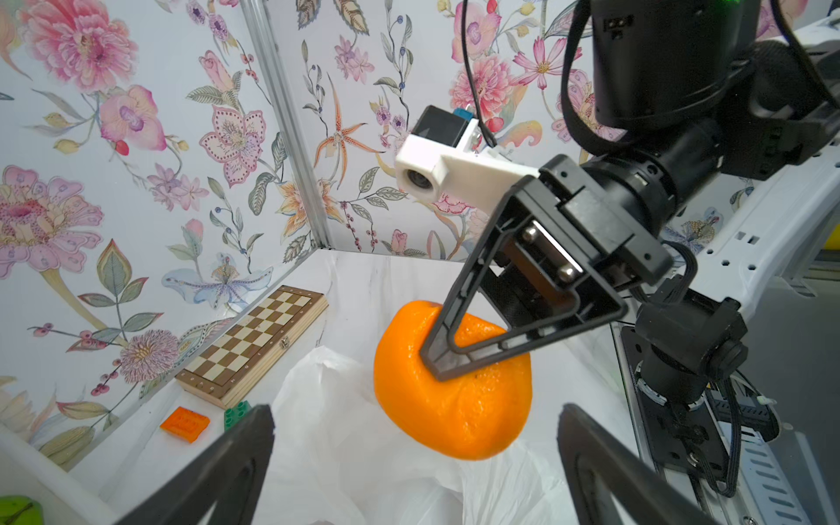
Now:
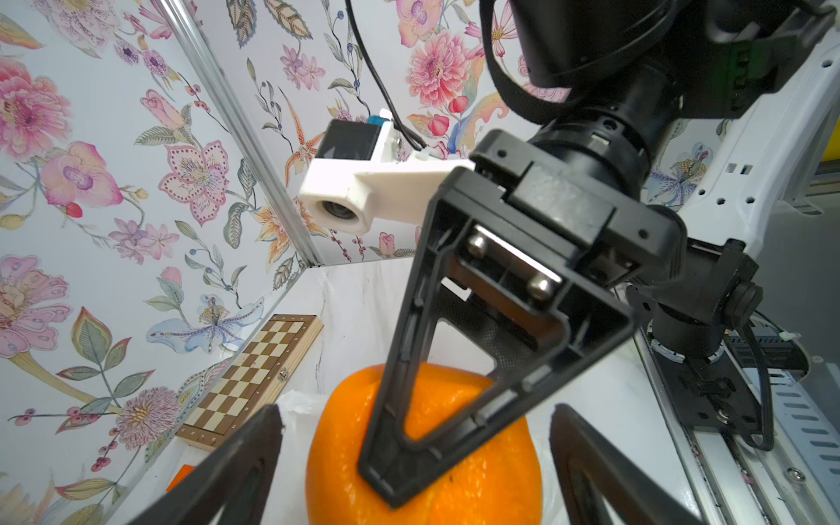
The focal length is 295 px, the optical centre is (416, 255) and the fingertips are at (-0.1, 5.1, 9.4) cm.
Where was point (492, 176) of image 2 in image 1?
[552, 187]
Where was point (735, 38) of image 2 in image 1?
[772, 115]
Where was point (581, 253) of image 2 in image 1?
[601, 258]
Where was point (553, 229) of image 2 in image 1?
[586, 237]
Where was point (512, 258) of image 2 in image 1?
[552, 249]
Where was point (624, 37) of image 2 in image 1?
[684, 101]
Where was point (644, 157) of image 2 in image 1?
[672, 202]
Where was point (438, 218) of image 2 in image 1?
[507, 207]
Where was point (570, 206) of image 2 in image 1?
[602, 224]
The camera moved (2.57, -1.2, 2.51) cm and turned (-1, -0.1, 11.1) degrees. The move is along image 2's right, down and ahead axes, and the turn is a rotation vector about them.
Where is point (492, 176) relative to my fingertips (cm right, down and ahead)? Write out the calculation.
Same point in image 1: (552, 187)
Lens distortion: small
Corrected for the turn = (552, 187) rotated by (1, 0.1, -11.1) degrees = (537, 156)
Disparity in x = 537 - 492 = 45 px
Pixels from centre = 537 - 416 = 121 px
Depth = (focal length * move right - pixels from centre * move ahead) / disparity = (295 * 2.57 - 121 * 2.51) / 45 = (758.15 - 303.71) / 45 = 454.44 / 45 = 10.1 cm
Right of the camera ≈ 2.6 cm
Down from the camera ≈ -2.5 cm
Offset = (right, down, depth) - fingertips = (2.6, -2.5, 10.1) - (-0.1, 5.1, 9.4) = (2.7, -7.6, 0.7) cm
Between the fingers? no
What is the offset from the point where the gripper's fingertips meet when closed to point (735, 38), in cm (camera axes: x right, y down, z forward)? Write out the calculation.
Same point in image 1: (772, 115)
Lens distortion: small, but non-square pixels can throw off triangulation
Estimated depth ≈ 12.3 cm
Right of the camera ≈ 13.4 cm
Down from the camera ≈ -8.5 cm
Offset = (right, down, depth) - fingertips = (13.4, -8.5, 12.3) - (-0.1, 5.1, 9.4) = (13.5, -13.6, 2.9) cm
Between the fingers? no
